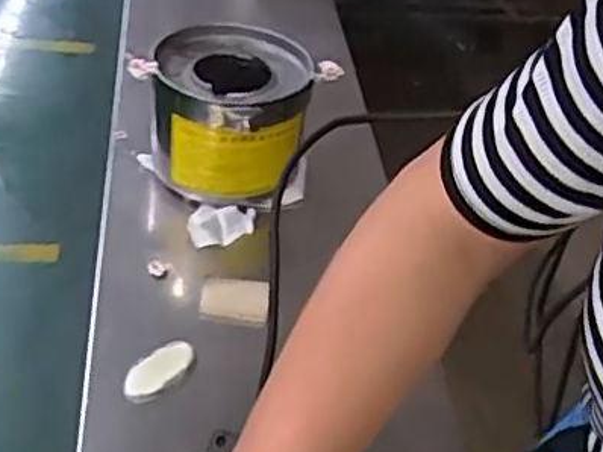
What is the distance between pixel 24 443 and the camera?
2.101ft

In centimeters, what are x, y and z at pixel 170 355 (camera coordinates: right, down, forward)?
(-9.5, 9.4, 61.3)

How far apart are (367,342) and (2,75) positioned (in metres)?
0.692

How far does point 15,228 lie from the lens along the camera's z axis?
732 millimetres

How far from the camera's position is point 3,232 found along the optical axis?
2.378 ft

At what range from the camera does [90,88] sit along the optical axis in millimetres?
935

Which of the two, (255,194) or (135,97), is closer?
(255,194)

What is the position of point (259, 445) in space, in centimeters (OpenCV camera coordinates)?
(-1.8, 9.2, 35.7)

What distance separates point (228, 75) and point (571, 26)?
47.5 centimetres

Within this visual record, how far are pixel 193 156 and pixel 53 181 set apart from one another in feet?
0.552

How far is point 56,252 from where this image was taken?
2.380 ft

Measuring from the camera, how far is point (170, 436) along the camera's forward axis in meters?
0.568

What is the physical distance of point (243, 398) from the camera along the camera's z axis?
0.602 metres

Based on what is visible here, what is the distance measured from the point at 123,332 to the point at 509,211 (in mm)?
366

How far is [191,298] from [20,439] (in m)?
0.165

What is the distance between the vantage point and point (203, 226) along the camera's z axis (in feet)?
2.329

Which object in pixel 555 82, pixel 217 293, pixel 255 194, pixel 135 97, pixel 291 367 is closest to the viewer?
pixel 555 82

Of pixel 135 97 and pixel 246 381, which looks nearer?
pixel 246 381

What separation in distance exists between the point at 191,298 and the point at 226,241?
0.070 m

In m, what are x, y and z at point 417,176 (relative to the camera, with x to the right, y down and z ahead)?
(0.053, -0.022, 0.384)

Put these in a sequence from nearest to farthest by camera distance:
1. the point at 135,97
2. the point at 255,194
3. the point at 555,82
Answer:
the point at 555,82 < the point at 255,194 < the point at 135,97

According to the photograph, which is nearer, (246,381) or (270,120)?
(246,381)

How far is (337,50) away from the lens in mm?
1860
